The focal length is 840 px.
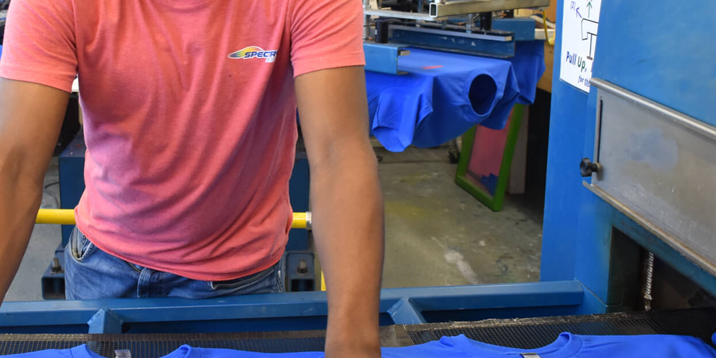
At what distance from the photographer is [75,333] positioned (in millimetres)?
1125

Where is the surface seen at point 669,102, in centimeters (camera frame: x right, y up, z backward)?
(37, 9, -104)

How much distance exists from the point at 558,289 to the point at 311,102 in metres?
0.53

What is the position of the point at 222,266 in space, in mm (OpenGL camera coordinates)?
(-201, -129, -1227)

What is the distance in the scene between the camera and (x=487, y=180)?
434 centimetres

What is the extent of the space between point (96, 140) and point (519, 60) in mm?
2415

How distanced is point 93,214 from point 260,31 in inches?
16.0

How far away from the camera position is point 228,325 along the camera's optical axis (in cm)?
124

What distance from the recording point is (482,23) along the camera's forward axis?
9.98ft

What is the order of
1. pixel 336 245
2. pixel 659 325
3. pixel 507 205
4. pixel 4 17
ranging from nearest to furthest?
pixel 336 245 < pixel 659 325 < pixel 4 17 < pixel 507 205

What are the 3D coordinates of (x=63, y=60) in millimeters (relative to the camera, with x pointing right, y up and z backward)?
(-357, 143, -976)

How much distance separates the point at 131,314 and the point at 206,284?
118mm

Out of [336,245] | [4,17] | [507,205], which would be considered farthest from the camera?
[507,205]

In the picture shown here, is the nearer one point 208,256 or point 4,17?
point 208,256

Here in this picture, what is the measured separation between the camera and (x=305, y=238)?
9.17 ft

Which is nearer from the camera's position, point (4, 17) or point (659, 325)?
point (659, 325)

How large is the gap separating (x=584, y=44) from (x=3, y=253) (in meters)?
0.88

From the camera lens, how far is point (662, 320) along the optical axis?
1.18 metres

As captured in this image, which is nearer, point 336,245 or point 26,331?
point 336,245

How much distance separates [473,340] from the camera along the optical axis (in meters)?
1.10

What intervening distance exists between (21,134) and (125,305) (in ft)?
1.17

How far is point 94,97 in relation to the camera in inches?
42.4

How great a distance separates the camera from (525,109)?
4.18 m
